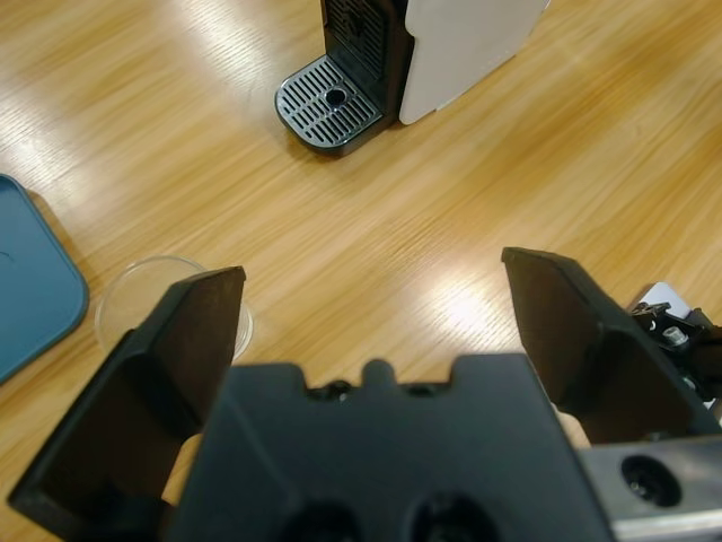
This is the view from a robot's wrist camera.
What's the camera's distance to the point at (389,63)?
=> 25.5 cm
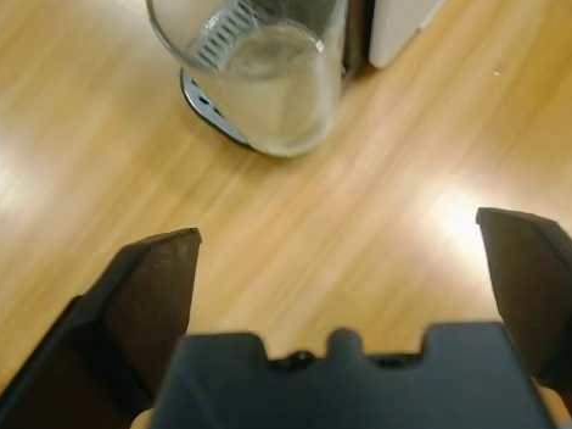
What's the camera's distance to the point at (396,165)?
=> 23.2 cm
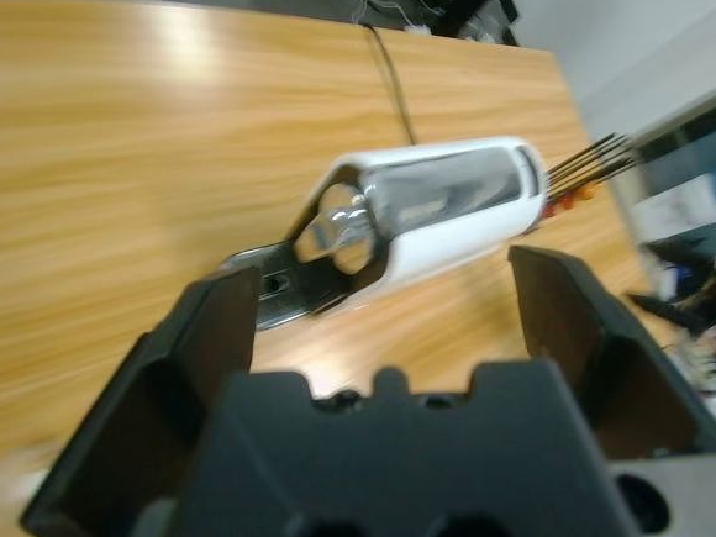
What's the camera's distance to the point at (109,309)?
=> 34.0 cm
